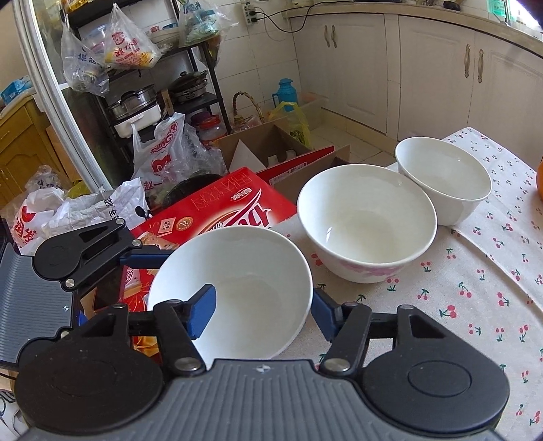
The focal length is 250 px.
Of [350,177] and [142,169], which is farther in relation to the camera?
[142,169]

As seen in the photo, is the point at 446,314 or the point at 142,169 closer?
the point at 446,314

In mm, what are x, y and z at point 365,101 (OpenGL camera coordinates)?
(573, 736, -1198)

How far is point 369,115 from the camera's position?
123.8 cm

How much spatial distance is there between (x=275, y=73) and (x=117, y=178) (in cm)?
120.5

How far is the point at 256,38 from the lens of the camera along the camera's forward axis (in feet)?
4.111

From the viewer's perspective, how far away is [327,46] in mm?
1162

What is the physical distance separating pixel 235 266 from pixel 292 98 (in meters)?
1.517

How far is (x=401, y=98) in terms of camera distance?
0.966 meters

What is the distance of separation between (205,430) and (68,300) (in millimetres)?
147

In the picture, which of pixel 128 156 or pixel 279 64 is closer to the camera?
pixel 128 156

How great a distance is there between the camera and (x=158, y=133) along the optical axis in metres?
0.894

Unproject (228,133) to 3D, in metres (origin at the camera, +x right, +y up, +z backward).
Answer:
(-0.183, 0.532, -1.265)

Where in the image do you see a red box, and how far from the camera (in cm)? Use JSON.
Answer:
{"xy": [217, 207], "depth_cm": 52.4}

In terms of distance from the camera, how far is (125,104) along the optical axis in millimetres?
918

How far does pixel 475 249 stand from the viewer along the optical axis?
18.6 cm

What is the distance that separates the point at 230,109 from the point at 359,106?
806 mm

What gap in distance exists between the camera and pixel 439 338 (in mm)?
64
